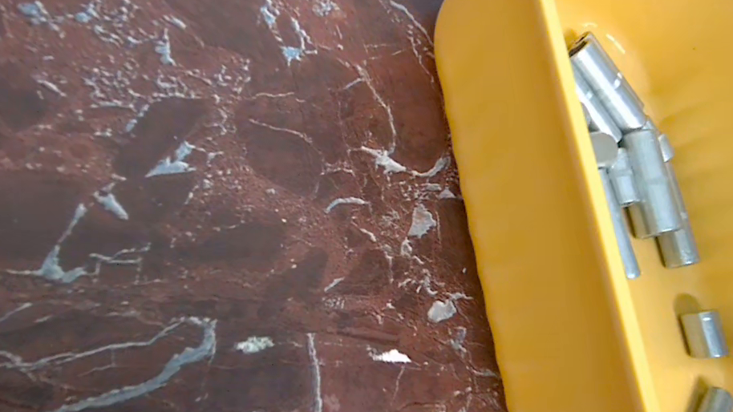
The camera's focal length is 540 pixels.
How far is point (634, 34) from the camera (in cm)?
28.0
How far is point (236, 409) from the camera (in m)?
0.15
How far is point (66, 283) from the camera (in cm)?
14.2
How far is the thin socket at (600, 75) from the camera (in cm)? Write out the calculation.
Real span ≈ 4.9 cm
Edges: (577, 43), (639, 128)
Span in the image = √((639 - 577)² + (128 - 43)²) = 105 px
Depth = focal length · real span / span in the image = 540 · 4.9 / 105 = 25.2 cm
